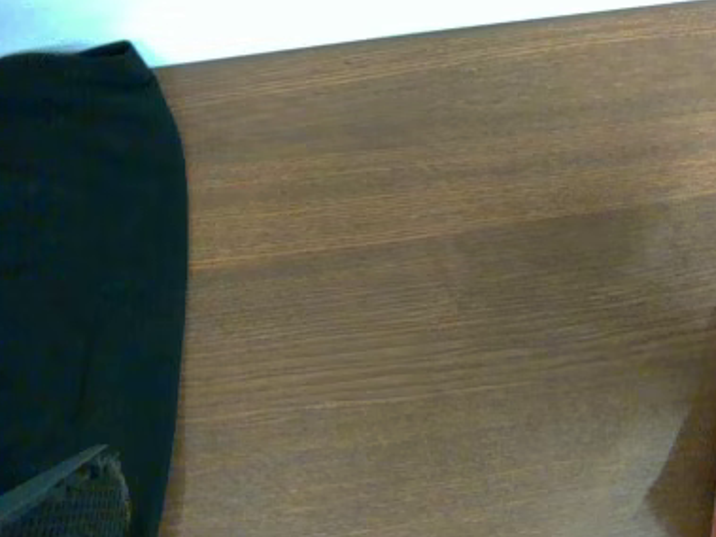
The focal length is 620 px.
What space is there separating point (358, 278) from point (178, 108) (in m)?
0.18

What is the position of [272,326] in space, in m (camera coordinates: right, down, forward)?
(-0.054, 0.038, 0.413)

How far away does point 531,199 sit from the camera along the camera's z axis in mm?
412

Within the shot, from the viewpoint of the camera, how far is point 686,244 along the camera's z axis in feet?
1.30

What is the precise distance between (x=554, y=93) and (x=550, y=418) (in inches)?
8.91

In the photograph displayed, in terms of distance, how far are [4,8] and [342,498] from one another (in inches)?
13.95

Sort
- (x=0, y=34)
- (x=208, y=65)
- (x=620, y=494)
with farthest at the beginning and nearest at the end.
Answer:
(x=208, y=65) > (x=0, y=34) > (x=620, y=494)

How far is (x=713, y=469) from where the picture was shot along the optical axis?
370mm

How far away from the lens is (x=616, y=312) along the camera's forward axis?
1.292ft

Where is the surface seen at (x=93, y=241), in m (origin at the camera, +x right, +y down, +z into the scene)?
(-0.171, -0.018, 0.423)

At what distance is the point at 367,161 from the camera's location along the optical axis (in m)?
0.43

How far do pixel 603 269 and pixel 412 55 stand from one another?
0.666ft

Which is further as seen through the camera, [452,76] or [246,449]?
[452,76]

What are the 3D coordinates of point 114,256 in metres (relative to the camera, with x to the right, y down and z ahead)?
(-0.157, -0.008, 0.421)

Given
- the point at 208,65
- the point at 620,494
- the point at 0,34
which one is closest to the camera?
the point at 620,494

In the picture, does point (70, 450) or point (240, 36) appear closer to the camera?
point (70, 450)

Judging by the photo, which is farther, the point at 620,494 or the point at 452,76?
the point at 452,76

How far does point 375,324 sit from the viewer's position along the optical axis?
1.337 feet

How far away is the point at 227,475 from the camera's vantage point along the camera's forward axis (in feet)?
1.31

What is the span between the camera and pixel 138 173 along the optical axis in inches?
16.91

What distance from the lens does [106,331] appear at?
411 mm

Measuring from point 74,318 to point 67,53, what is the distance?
6.87 inches

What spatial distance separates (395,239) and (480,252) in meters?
0.06
